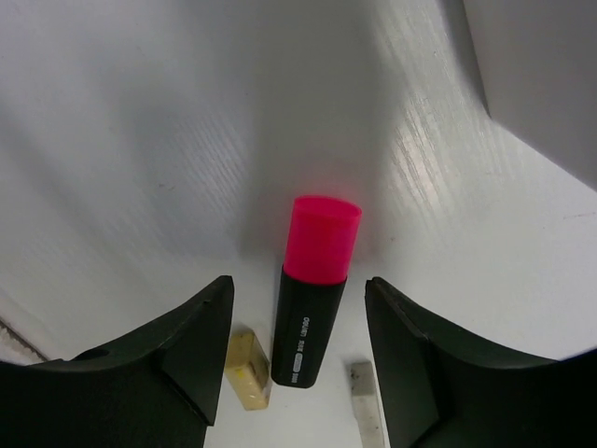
Say whether the point at (429, 163) sits closer to the lens than the point at (503, 363) does. Return JSON.
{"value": false}
depth from camera for the point at (505, 71)
[cm] Return JSON.
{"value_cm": 10.2}
How long would a straight line from the point at (429, 163) to the point at (503, 363) be? [cm] Return JSON.
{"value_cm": 9.0}
What's the distance from my viewpoint to the point at (562, 75)? [cm] Return JSON.
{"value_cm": 7.6}
Judging from the image, how far is the point at (505, 71) from the point at (117, 36)? [cm] Return JSON.
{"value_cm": 12.1}
